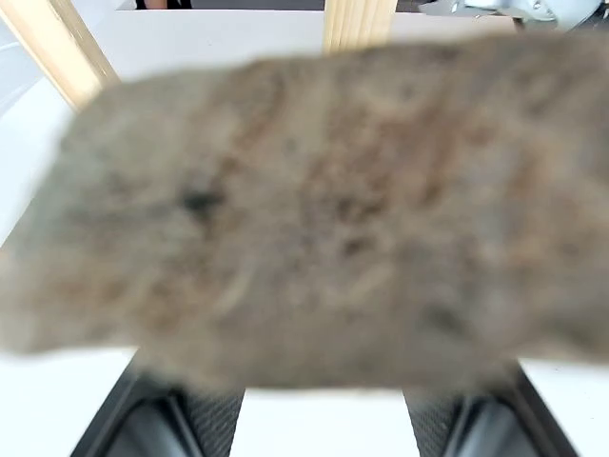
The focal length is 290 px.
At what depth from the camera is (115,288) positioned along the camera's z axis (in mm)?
57

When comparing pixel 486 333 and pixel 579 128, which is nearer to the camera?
pixel 486 333

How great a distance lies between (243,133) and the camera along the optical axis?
77 mm

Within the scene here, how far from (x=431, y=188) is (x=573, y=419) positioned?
0.850 ft

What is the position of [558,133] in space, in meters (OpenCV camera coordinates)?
(0.056, -0.026, 0.066)

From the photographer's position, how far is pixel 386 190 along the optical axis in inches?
2.44

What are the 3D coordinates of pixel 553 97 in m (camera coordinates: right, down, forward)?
(0.059, -0.037, 0.071)

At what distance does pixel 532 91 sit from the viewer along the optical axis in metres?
0.072

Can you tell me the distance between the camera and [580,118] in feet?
0.225

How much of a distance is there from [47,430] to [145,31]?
64.4cm

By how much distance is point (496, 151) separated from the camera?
6.5 cm

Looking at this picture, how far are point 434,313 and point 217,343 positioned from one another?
0.124 feet

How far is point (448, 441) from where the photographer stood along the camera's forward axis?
0.061 metres

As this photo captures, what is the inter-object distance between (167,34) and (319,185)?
658mm

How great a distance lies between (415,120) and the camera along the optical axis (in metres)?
0.072

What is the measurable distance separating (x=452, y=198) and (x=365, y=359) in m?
0.037

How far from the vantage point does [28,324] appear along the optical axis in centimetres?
6.3

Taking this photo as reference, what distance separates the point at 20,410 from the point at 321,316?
0.319 metres

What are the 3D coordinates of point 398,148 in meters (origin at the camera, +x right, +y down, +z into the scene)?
(0.020, -0.023, 0.068)
